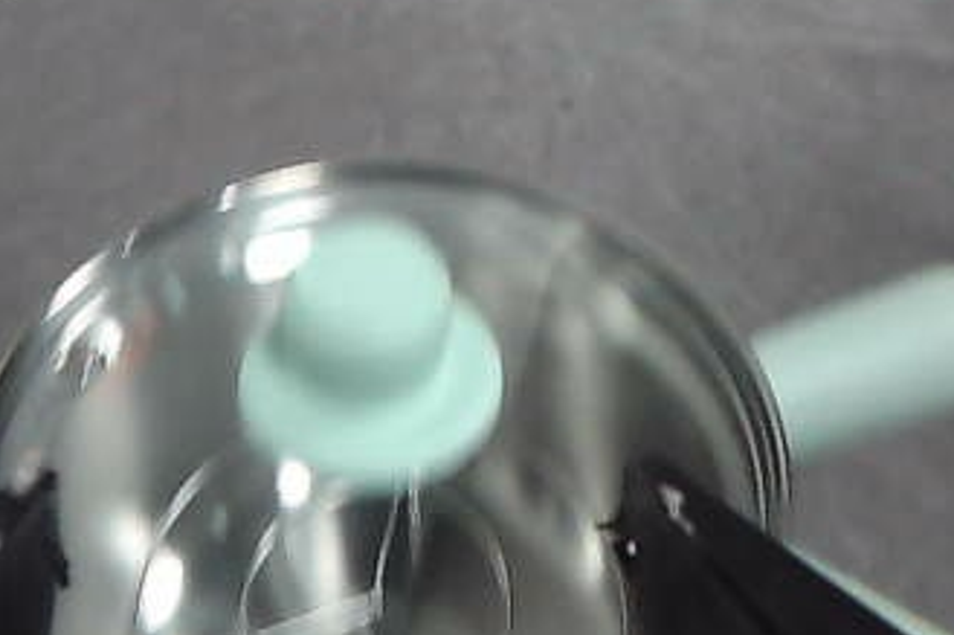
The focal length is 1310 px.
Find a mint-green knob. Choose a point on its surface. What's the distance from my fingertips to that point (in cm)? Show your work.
Where the fingertips would meet: at (351, 506), depth: about 12.3 cm
Mint-green knob: at (366, 384), depth: about 23.4 cm
Forward = object depth - fingertip depth = 23.4 - 12.3 = 11.1 cm
Right of the fingertips: about 0.4 cm
Down from the fingertips: about 0.5 cm
Straight-line distance = sqrt(forward^2 + right^2 + down^2) = sqrt(11.1^2 + 0.4^2 + 0.5^2) = 11.1 cm
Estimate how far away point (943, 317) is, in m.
0.308
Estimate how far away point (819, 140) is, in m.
0.548
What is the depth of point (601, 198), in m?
0.527
